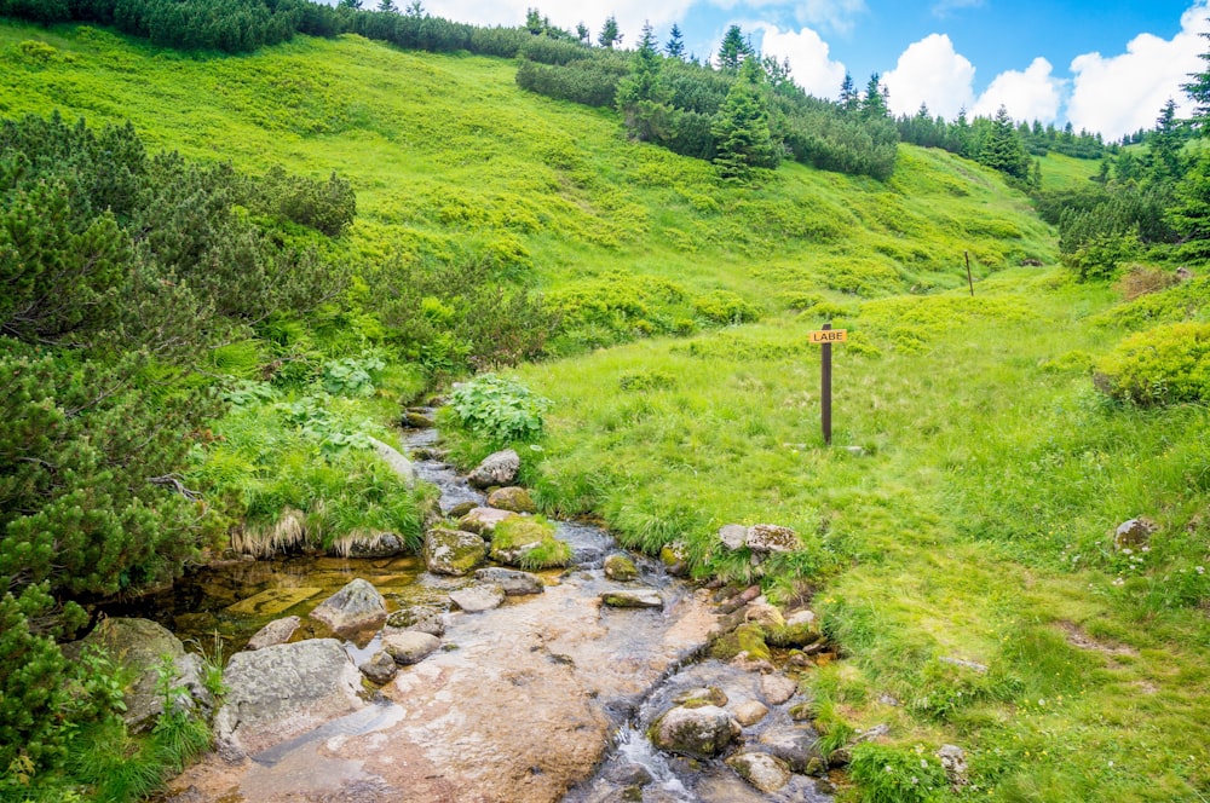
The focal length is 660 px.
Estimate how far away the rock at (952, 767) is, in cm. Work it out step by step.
Edge pixels: (943, 744), (962, 789)
Actual size ≈ 35.9 cm
Size in pixels = sqrt((962 - 943)^2 + (789 - 744)^2) = 49 px
Distance from the camera = focal length * actual size / size in pixels = 660 * 35.9 / 49 = 483.6 cm
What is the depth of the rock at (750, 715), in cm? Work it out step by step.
Edge pixels: (735, 719), (766, 705)
Actual size ≈ 30.0 cm
Size in pixels = sqrt((766 - 735)^2 + (719 - 705)^2) = 34 px
Distance from the camera = focal length * actual size / size in pixels = 660 * 30.0 / 34 = 582.4 cm
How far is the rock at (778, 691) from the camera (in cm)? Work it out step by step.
Edge pixels: (759, 688), (796, 688)
Actual size ≈ 35.0 cm
Size in pixels = 796 - 759 = 37 px
Distance from the camera = focal length * actual size / size in pixels = 660 * 35.0 / 37 = 624.3 cm
